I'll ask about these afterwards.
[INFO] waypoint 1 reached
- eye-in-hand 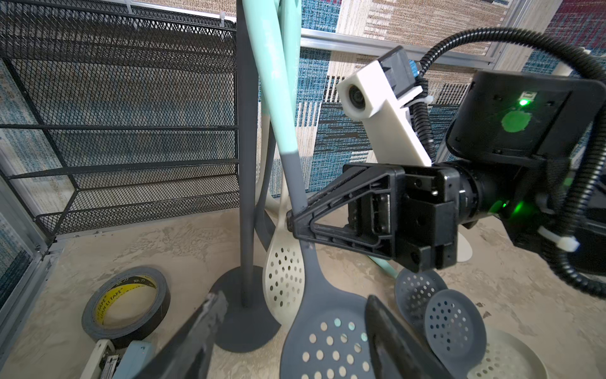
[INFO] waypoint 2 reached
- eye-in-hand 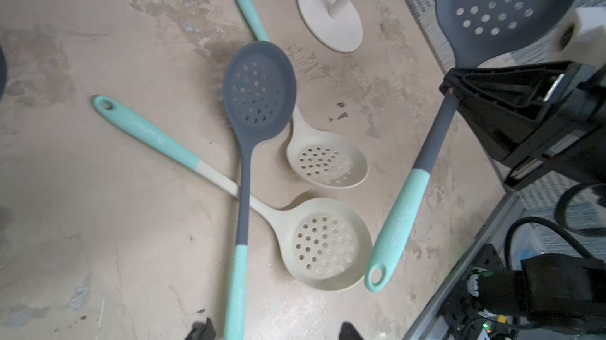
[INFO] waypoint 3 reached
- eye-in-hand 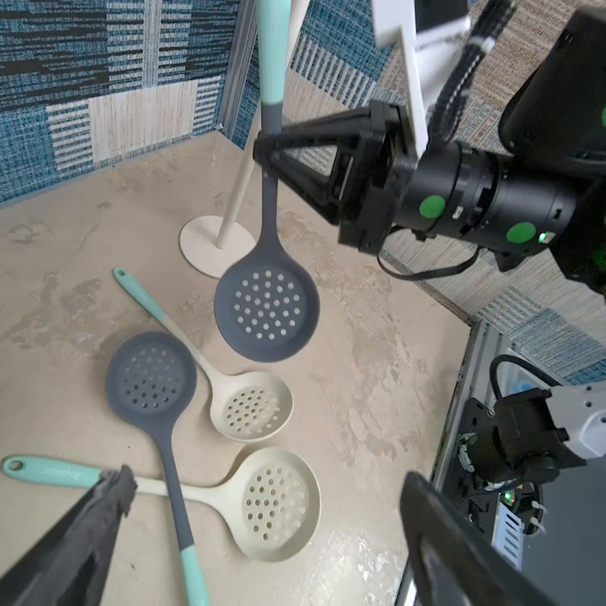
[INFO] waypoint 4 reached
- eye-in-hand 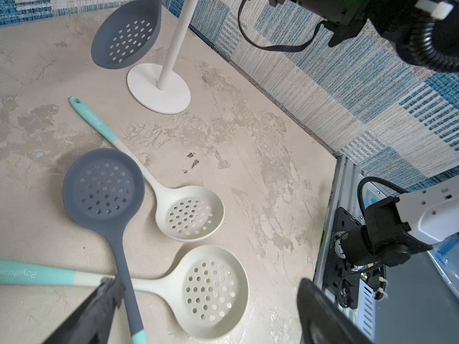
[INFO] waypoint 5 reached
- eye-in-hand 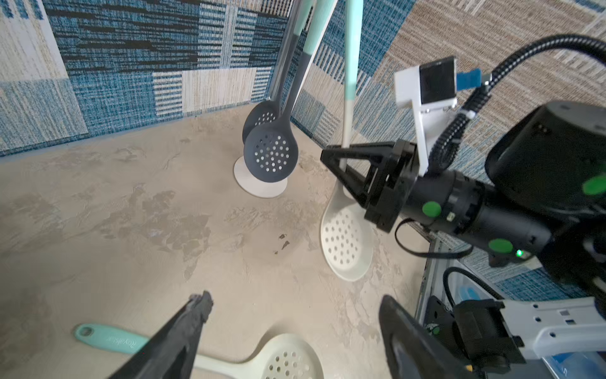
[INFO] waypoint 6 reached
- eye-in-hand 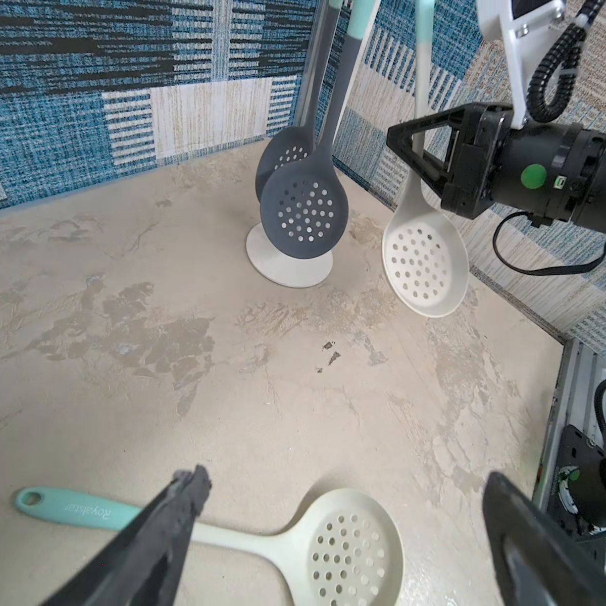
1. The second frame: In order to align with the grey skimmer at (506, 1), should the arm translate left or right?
right
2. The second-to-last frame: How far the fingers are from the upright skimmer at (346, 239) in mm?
204
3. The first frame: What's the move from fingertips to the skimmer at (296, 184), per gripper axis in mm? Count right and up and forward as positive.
2, 20, 73
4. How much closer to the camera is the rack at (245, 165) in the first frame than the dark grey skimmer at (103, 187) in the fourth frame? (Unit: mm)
92
